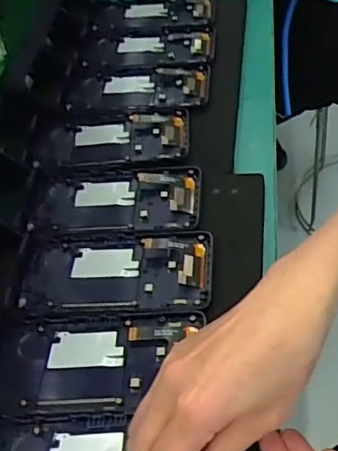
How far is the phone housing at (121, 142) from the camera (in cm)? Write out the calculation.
Edges: (36, 147), (189, 139)
True span ≈ 15.7 cm
Span in pixels = √((189 − 36)² + (147 − 139)²) = 153 px
Focal length ≈ 550 px
Depth = focal length × true span ÷ span in pixels = 550 × 15.7 ÷ 153 = 56.4 cm
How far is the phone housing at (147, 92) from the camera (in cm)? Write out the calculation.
Edges: (70, 95), (209, 85)
True span ≈ 15.6 cm
Span in pixels = √((209 − 70)² + (95 − 85)²) = 139 px
Depth = focal length × true span ÷ span in pixels = 550 × 15.6 ÷ 139 = 61.7 cm
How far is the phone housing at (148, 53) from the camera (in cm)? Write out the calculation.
Edges: (80, 57), (214, 46)
True span ≈ 16.1 cm
Span in pixels = √((214 − 80)² + (57 − 46)²) = 134 px
Depth = focal length × true span ÷ span in pixels = 550 × 16.1 ÷ 134 = 66.1 cm
